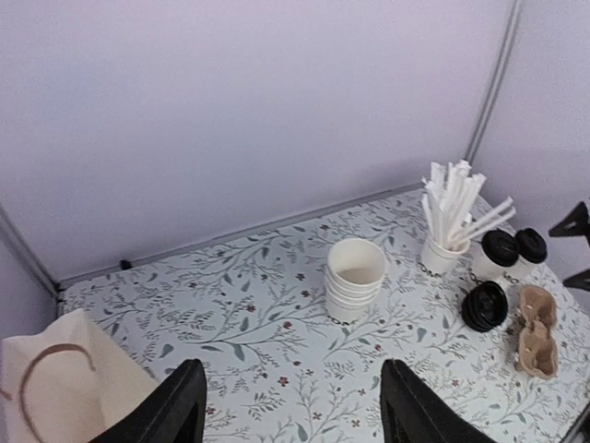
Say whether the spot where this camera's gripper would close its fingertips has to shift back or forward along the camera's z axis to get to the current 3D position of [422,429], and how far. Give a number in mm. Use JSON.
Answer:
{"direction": "back", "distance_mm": 34}

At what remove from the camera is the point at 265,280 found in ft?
1.985

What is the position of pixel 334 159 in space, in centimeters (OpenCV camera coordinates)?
(9.1, -12.6, 67.5)

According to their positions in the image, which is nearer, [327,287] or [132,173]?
[327,287]

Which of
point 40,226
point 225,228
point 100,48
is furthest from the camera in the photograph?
point 225,228

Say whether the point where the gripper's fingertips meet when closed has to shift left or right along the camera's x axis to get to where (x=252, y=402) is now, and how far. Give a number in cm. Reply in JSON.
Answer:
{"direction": "left", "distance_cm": 6.4}

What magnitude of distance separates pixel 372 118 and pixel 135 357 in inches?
26.19

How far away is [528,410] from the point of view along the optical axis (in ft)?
1.277

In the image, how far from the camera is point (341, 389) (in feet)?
1.486

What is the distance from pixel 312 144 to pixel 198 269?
13.54 inches

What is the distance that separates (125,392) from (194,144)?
1.328 ft

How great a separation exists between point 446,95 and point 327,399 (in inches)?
28.00

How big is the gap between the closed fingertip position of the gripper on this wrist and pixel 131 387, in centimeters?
29.4

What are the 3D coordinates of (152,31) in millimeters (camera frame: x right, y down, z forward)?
(-201, -266, 368)

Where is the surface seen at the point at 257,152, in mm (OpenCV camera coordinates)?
(-66, -122, 587)

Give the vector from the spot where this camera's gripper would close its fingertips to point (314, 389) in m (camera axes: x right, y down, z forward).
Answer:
(0.036, 0.225, 0.361)

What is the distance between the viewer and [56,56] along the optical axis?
0.323 metres

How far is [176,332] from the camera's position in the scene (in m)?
0.515

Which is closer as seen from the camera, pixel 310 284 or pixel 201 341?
pixel 201 341

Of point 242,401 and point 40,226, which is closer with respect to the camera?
point 242,401

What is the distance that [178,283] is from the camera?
59.0 centimetres

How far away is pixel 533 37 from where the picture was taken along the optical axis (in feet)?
1.767

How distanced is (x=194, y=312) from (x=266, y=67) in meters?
0.450

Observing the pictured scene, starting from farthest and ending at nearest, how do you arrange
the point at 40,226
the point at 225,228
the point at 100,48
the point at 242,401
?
1. the point at 225,228
2. the point at 40,226
3. the point at 242,401
4. the point at 100,48

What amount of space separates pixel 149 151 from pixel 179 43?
18.9 cm

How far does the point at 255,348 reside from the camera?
503mm

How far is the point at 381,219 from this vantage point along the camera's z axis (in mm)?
733
